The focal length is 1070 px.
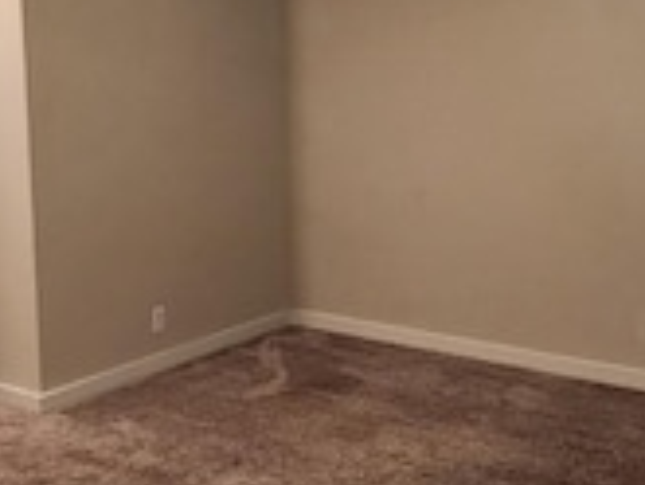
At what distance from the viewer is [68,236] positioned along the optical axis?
4543 mm

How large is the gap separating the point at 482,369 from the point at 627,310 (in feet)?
2.41

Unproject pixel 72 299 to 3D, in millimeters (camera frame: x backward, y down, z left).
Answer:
(-4583, 237, 1078)

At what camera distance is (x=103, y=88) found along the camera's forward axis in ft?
15.2

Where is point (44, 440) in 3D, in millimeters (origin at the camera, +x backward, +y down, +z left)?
(-4199, 764, 1088)

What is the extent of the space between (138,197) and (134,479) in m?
1.48

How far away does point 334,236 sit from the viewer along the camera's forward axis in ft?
18.4

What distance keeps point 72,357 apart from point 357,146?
1.80 meters

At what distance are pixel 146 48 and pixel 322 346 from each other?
173 cm

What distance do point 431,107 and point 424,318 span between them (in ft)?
3.46

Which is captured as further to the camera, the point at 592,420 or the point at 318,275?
the point at 318,275

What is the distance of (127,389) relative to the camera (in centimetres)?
480

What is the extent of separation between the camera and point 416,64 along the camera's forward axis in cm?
514

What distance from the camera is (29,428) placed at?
4325mm

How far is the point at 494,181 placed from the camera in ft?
16.4

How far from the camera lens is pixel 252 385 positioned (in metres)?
4.83

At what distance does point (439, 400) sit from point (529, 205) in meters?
0.99

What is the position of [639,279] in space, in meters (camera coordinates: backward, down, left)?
(-4.64, 0.15, -1.36)

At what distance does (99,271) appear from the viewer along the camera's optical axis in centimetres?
470
